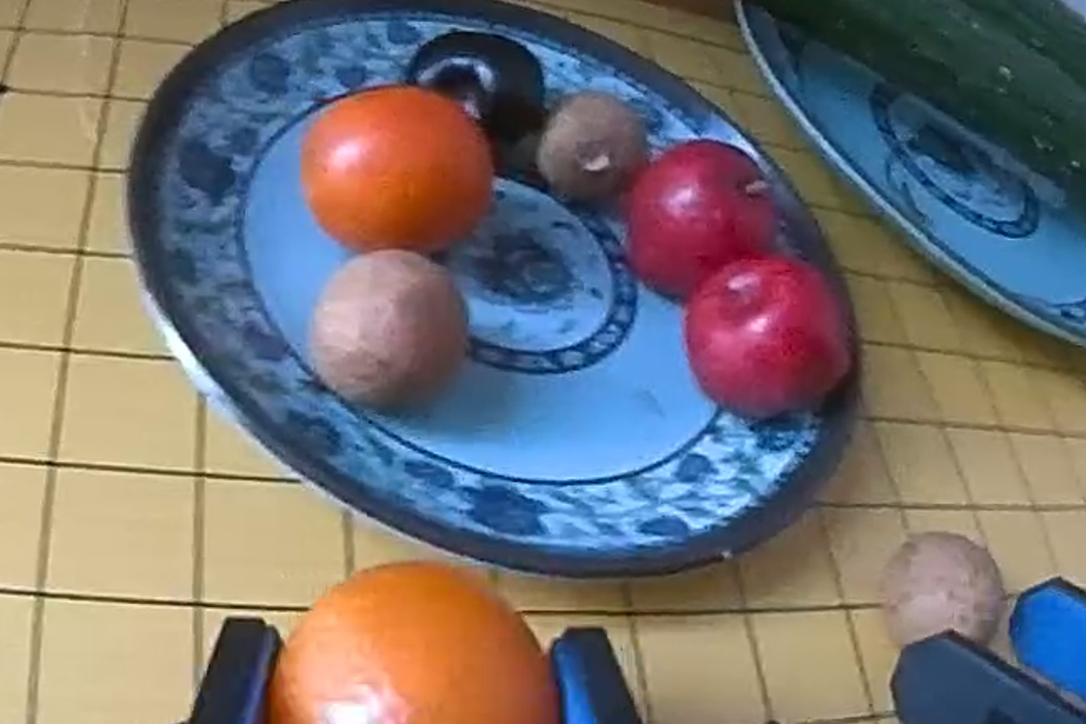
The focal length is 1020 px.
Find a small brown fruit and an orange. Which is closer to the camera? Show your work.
Small brown fruit: pixel (386, 329), depth ≈ 15.6 cm
Orange: pixel (414, 698), depth ≈ 10.2 cm
Depths: 10.2 < 15.6
Answer: orange
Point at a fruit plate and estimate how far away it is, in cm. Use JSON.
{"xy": [573, 449], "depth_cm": 17.8}
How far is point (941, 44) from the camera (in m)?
0.245
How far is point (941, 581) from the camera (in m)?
0.164
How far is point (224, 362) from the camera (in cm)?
15.9
